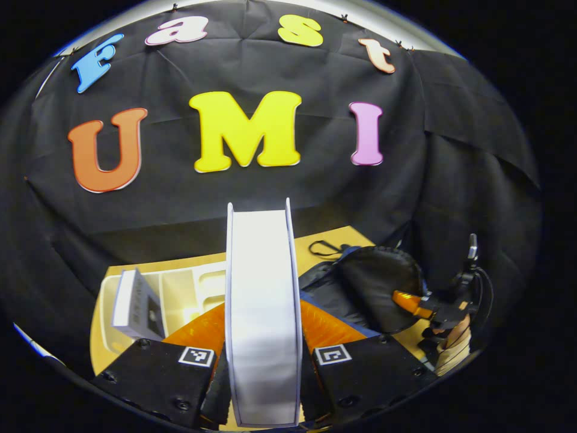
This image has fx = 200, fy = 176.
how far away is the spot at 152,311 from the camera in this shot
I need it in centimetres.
Around 27.1 centimetres.
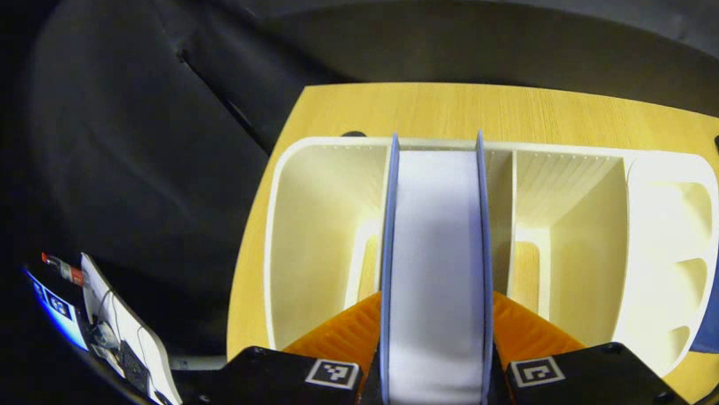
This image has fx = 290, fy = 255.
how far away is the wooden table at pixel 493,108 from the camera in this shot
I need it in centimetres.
Around 38.0 centimetres.
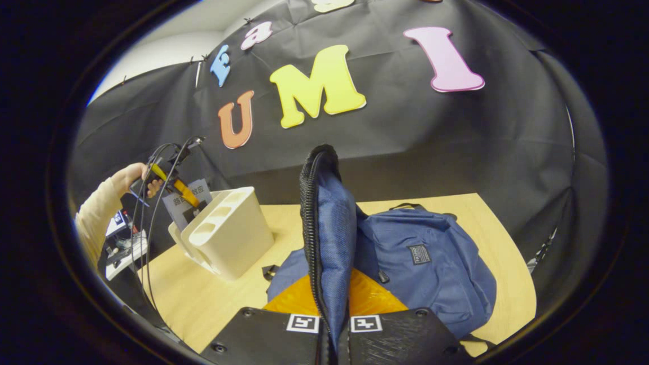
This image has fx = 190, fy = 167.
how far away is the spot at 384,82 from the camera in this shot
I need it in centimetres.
Around 51.6 centimetres.
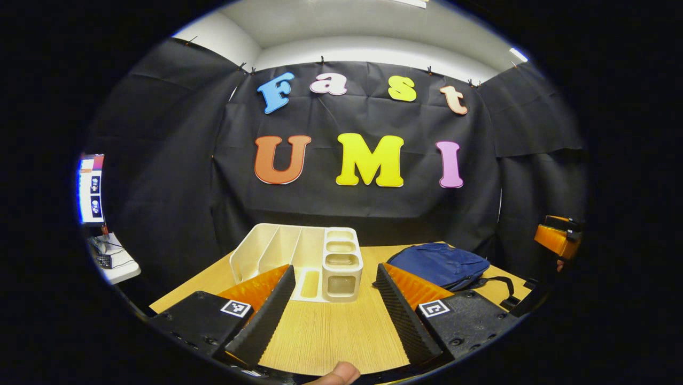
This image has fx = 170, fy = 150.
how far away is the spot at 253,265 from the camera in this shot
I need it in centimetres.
Around 45.9 centimetres.
